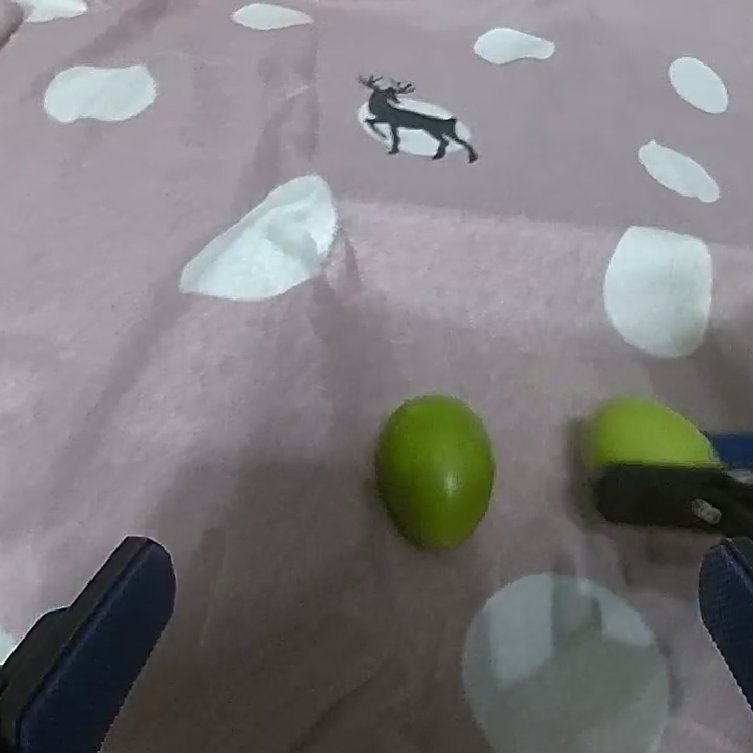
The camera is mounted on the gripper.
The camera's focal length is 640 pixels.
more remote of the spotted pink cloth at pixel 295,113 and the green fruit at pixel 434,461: spotted pink cloth
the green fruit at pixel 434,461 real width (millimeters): 34
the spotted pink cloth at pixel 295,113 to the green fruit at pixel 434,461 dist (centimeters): 23.2
